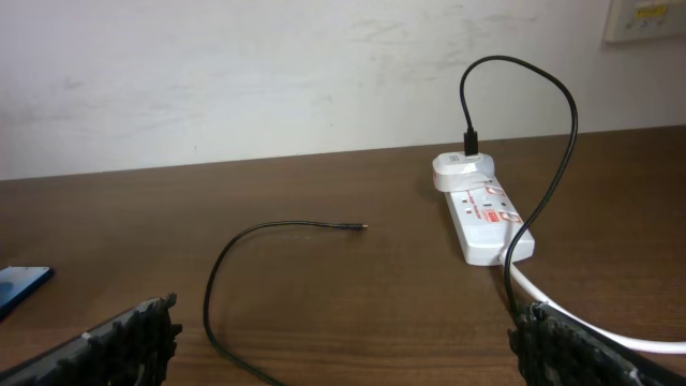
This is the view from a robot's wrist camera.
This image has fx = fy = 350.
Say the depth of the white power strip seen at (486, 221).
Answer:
36 cm
